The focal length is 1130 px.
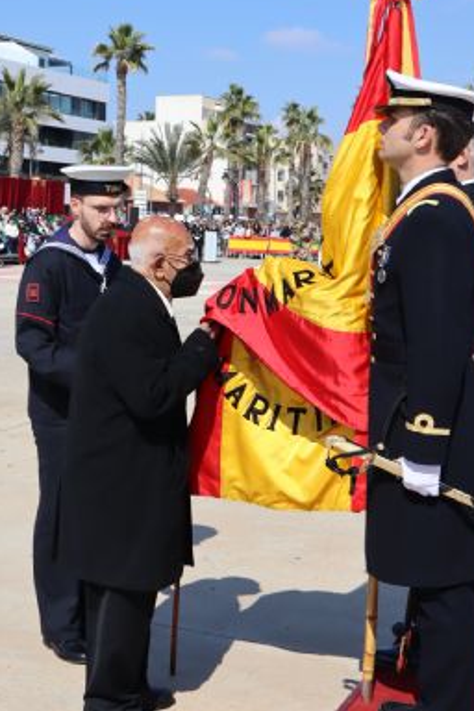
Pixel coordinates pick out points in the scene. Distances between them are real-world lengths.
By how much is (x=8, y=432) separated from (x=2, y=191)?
27.9 m

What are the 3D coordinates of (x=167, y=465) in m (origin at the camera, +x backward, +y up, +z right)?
(-3.51, -0.34, -0.22)

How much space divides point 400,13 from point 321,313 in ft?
3.60

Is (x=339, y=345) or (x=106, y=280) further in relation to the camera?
(x=106, y=280)

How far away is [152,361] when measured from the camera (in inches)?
132

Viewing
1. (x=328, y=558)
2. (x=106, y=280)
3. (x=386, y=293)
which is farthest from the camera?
(x=328, y=558)

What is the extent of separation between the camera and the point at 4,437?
8174 millimetres

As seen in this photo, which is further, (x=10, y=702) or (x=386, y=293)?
(x=10, y=702)

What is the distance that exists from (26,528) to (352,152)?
3.05 metres

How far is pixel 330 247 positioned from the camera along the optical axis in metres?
3.81

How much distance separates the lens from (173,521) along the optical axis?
3544 millimetres

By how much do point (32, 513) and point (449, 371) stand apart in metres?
3.79

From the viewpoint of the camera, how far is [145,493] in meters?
3.48

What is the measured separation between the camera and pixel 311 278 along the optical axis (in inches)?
150

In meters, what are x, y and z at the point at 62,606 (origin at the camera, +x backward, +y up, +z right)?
(-4.26, -0.95, -0.66)

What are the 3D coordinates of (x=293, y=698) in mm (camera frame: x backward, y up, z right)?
(-3997, -1211, 198)

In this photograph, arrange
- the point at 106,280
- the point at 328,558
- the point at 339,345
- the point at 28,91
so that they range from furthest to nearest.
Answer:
the point at 28,91 → the point at 328,558 → the point at 106,280 → the point at 339,345

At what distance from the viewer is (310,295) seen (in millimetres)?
3742

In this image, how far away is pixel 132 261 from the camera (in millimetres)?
3419

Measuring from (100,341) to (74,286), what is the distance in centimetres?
95

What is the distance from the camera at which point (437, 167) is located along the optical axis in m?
3.12

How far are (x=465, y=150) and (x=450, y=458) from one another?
0.93 m

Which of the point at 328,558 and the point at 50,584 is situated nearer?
the point at 50,584
